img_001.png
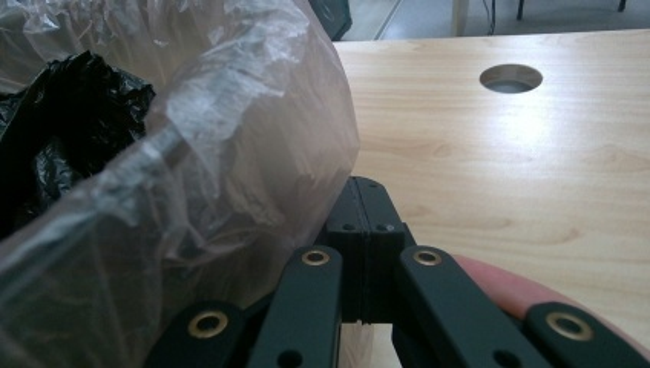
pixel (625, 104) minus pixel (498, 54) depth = -8.2 centimetres
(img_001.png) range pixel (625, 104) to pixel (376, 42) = 24.9 centimetres
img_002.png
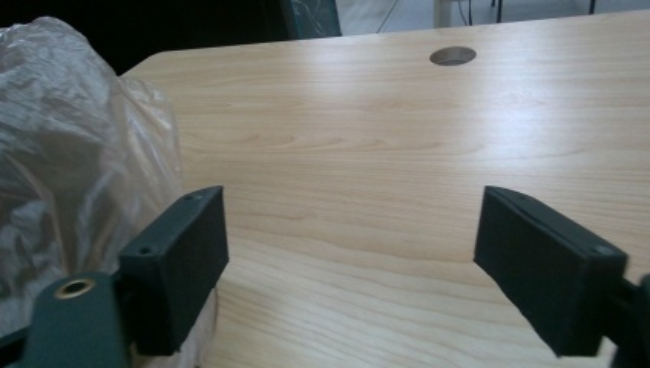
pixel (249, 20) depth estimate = 139.4 centimetres
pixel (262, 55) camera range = 50.3 centimetres
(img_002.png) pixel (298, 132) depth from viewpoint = 33.0 centimetres
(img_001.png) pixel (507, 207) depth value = 20.6 centimetres
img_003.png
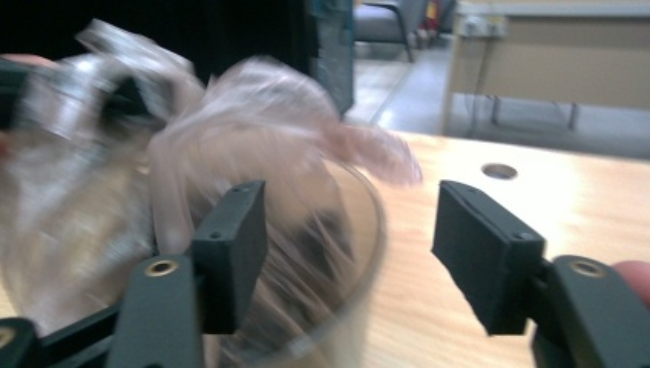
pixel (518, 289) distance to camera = 7.2 centimetres
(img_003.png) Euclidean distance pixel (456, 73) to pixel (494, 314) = 165.5 centimetres
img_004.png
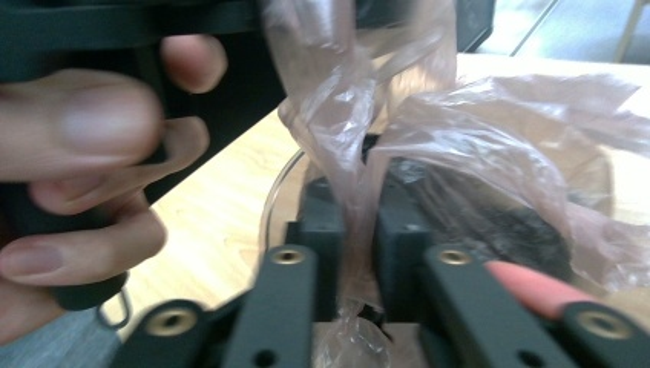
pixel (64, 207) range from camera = 9.9 centimetres
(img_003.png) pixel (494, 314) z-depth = 7.4 centimetres
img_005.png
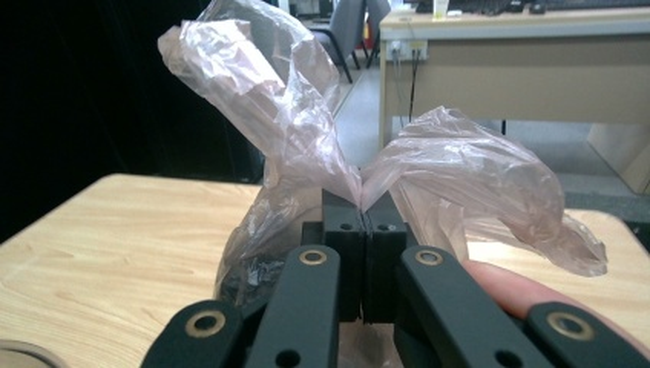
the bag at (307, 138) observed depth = 10.0 centimetres
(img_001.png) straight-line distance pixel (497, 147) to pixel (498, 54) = 14.1 centimetres
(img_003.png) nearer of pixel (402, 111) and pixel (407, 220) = pixel (407, 220)
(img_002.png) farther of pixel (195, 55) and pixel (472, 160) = pixel (195, 55)
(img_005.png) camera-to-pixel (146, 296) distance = 36.4 centimetres
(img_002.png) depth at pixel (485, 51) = 37.1 centimetres
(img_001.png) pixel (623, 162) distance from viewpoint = 21.1 centimetres
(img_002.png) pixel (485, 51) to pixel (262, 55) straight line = 30.7 centimetres
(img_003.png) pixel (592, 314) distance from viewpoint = 5.3 centimetres
